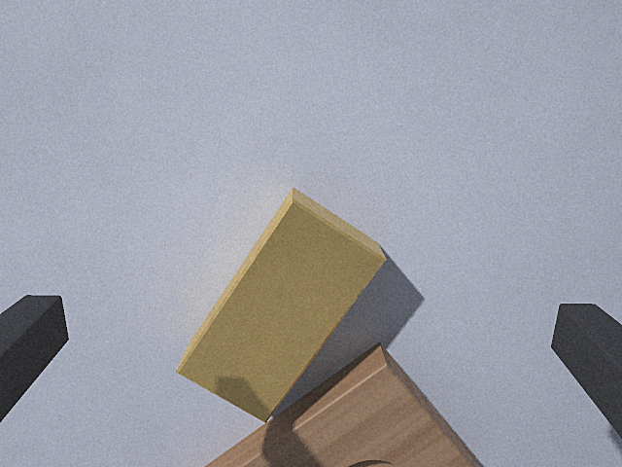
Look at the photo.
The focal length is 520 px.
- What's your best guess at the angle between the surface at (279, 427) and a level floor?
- around 90°
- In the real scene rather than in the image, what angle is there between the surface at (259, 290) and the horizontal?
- around 0°
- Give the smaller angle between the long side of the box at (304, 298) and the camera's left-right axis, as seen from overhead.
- around 56°
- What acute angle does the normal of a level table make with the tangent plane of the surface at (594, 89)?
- around 90°
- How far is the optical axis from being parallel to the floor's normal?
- around 15°
